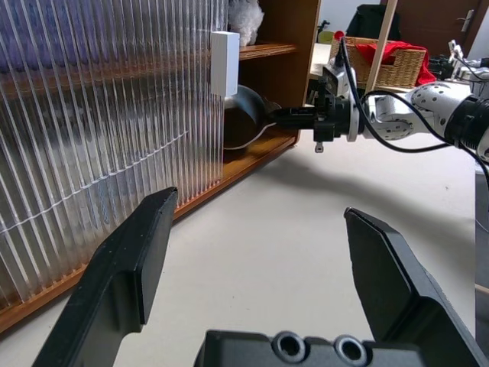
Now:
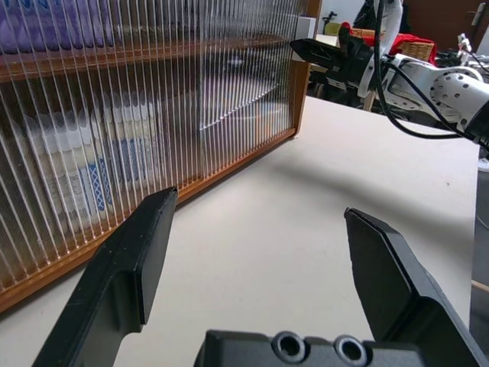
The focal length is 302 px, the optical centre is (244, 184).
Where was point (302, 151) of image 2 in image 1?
[303, 158]
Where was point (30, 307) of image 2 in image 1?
[36, 323]
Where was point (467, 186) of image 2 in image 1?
[466, 190]
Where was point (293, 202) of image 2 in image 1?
[295, 211]
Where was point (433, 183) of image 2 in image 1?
[432, 187]
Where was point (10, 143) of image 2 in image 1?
[17, 158]
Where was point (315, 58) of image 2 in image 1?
moved
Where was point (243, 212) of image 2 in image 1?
[246, 221]
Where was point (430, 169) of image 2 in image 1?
[429, 174]
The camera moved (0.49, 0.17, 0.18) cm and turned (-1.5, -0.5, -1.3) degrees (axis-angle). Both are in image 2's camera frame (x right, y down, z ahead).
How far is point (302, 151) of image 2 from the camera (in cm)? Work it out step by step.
Match in image 1: (303, 158)
Lens distortion: small
Without the rotation = (303, 158) rotated by (1.5, 0.5, 1.3) degrees = (307, 151)
Parallax in x = 307 − 302 = 5 px, too small to triangulate
Depth ≈ 45.5 cm
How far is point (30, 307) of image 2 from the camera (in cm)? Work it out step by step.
Match in image 1: (36, 323)
Lens distortion: small
Without the rotation = (36, 323) rotated by (1.5, 0.5, 1.3) degrees = (39, 308)
Parallax in x = 39 − 30 = 9 px, too small to triangulate
Depth ≈ 20.2 cm
